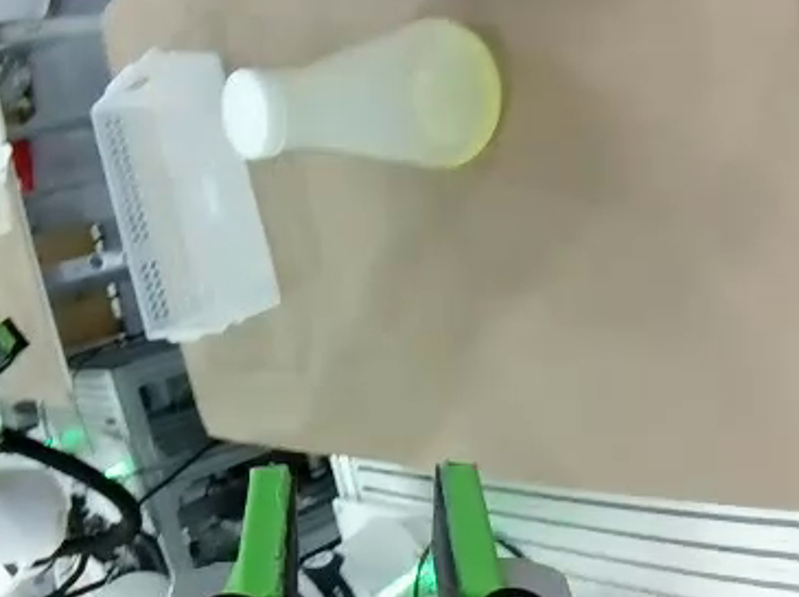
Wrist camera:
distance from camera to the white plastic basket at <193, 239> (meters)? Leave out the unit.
0.912
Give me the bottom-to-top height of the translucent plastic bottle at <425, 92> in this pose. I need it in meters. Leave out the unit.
0.170
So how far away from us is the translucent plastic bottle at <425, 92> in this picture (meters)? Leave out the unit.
0.465
